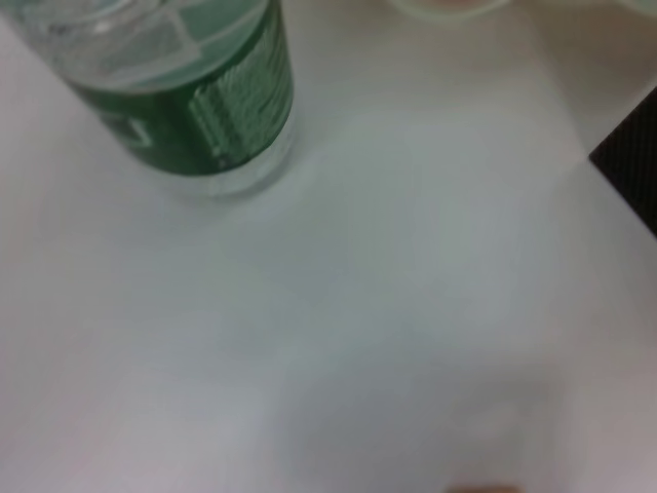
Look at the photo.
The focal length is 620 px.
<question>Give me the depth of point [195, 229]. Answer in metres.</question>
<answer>Roughly 0.208 metres.</answer>
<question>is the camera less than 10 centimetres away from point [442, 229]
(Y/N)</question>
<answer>N.</answer>
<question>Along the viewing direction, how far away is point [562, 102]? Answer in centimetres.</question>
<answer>Roughly 21.8 centimetres.</answer>
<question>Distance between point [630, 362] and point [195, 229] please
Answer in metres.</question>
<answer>Roughly 0.145 metres.</answer>
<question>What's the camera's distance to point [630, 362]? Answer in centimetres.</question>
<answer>Roughly 19.5 centimetres.</answer>
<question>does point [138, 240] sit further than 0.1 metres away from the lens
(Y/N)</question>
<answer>Y.</answer>
